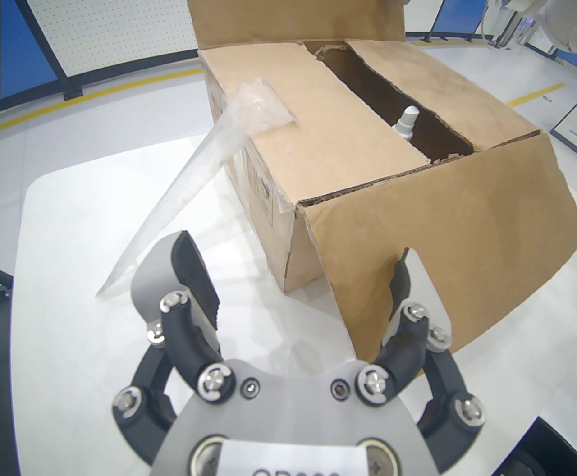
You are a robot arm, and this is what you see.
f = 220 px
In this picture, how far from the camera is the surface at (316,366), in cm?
About 22.1 cm

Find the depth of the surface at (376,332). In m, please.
About 0.132 m

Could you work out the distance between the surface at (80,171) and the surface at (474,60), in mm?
About 3993 mm

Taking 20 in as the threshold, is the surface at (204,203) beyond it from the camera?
Nope

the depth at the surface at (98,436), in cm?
About 17.4 cm

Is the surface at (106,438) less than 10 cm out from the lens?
Nope

